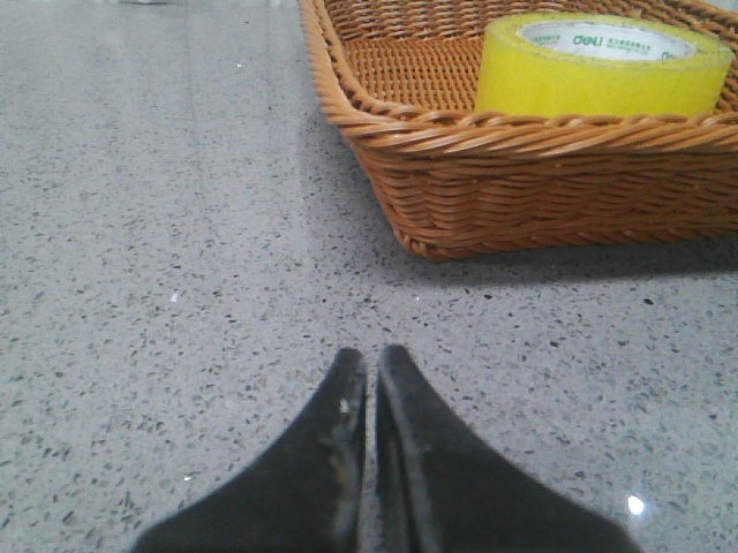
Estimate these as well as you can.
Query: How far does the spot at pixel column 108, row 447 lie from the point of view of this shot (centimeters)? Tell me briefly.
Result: Maybe 15.0 cm.
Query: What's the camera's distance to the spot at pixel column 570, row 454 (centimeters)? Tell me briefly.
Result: Somewhere near 15.4 cm.
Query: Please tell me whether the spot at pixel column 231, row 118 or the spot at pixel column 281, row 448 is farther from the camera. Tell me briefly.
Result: I'd go with the spot at pixel column 231, row 118.
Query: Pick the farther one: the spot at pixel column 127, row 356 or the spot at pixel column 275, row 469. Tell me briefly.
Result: That's the spot at pixel column 127, row 356.
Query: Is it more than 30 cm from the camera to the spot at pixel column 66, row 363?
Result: No.
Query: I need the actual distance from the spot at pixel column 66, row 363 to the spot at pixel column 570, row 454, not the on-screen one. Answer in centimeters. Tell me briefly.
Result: My estimate is 14.9 cm.
